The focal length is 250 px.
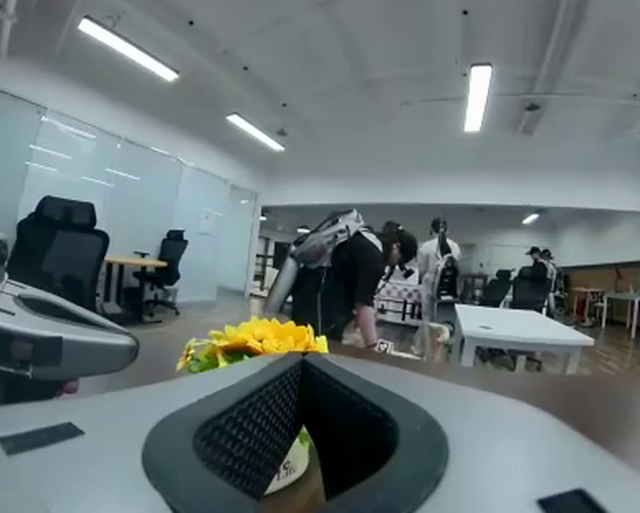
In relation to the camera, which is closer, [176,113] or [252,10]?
[252,10]

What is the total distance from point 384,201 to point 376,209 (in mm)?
771

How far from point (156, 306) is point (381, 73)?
514.9 centimetres

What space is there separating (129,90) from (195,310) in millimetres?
3844

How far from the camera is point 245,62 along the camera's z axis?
3055mm

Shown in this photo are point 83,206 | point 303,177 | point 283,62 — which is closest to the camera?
point 83,206

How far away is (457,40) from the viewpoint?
2.194m

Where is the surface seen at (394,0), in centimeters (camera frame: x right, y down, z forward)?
(84.7, -275.7, 185.0)

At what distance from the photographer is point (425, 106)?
3672mm

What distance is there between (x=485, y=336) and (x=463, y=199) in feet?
12.502

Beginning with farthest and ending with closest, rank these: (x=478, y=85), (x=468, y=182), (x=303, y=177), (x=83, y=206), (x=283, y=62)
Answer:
(x=303, y=177)
(x=468, y=182)
(x=283, y=62)
(x=478, y=85)
(x=83, y=206)

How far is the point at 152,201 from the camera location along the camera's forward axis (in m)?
3.605

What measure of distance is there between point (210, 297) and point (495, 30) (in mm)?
6350

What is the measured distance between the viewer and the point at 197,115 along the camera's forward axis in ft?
13.072

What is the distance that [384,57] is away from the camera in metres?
2.746

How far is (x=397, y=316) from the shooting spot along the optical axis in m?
4.794

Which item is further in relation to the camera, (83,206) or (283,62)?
(283,62)

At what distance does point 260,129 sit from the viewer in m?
3.603

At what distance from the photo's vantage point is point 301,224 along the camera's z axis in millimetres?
6357

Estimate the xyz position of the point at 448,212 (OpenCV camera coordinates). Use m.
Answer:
(2.768, -0.891, 4.953)

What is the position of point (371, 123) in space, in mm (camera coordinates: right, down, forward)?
(1037, -2625, 4473)

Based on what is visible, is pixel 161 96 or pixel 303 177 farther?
pixel 303 177

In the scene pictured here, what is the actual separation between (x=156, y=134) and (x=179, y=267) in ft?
7.792
